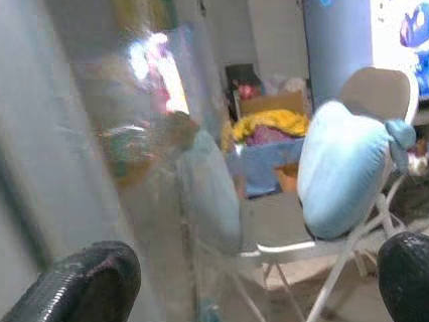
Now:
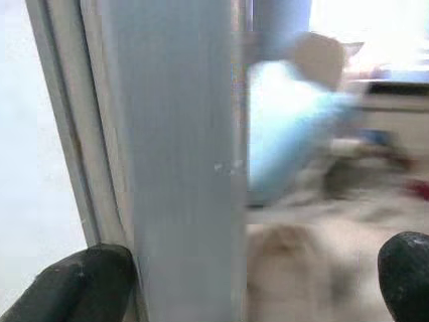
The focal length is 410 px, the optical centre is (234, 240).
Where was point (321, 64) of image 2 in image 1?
[376, 96]
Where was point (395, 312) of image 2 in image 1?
on the gripper
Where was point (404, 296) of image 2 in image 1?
on the gripper
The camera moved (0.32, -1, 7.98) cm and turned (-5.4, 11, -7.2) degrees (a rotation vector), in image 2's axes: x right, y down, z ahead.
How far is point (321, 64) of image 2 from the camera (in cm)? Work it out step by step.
Match in image 1: (376, 96)
Lens distortion: small
Corrected for the turn = (376, 96) rotated by (5.4, -11, 7.2) degrees = (315, 74)
Disparity in y = 74 − 64 = 10 px
Pixels from centre = 74 − 240 = -166 px
Depth = (focal length × move down − pixels from centre × move ahead) / disparity = (410 × (-1) − (-166) × 7.98) / 10 = (-410 − (-1324.68)) / 10 = 914.68 / 10 = 91.5 cm
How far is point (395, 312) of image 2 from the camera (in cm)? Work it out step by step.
Match in image 1: it moves with the camera, so can't triangulate
Depth by eye ≈ 9.2 cm
